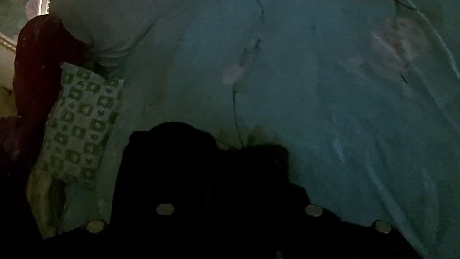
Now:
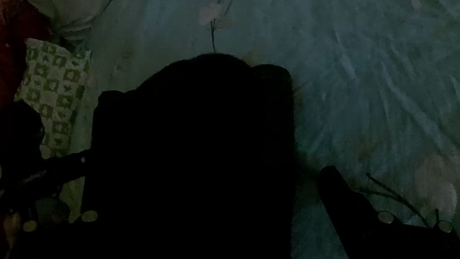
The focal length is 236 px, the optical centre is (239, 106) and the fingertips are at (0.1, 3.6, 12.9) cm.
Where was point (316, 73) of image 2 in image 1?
[311, 152]
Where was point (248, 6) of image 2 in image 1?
[264, 73]
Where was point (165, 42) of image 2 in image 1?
[193, 92]
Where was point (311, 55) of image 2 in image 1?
[309, 134]
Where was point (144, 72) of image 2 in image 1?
[174, 114]
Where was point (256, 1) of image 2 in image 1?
[271, 69]
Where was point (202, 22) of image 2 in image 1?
[225, 81]
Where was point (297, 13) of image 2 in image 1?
[303, 88]
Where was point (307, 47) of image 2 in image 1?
[307, 124]
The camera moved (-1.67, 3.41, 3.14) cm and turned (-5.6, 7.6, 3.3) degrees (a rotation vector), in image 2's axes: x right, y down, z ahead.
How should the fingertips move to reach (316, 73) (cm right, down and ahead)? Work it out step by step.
In image 1: (311, 152)
Lens distortion: small
With the camera's turn undone = (311, 152) rotated by (5.6, -7.6, -3.3) degrees = (279, 124)
Disparity in y = 124 − 73 = 51 px
Pixels from centre = 124 − 106 = 18 px
Depth = (focal length × move down − pixels from centre × move ahead) / disparity = (236 × 3.41 − 18 × 3.14) / 51 = (804.76 − 56.52) / 51 = 748.24 / 51 = 14.7 cm
Right of the camera ≈ 5.0 cm
Down from the camera ≈ -2.1 cm
From the fingertips = (right, down, depth) − fingertips = (5.0, -2.1, 14.7) − (0.1, 3.6, 12.9) = (4.9, -5.7, 1.8) cm
Between the fingers? no
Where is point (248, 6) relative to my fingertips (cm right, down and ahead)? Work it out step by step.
In image 1: (264, 73)
Lens distortion: too large to triangulate
Depth ≈ 19.3 cm
Right of the camera ≈ 0.8 cm
Down from the camera ≈ -8.7 cm
From the fingertips = (right, down, depth) − fingertips = (0.8, -8.7, 19.3) − (0.1, 3.6, 12.9) = (0.7, -12.3, 6.4) cm
Between the fingers? no
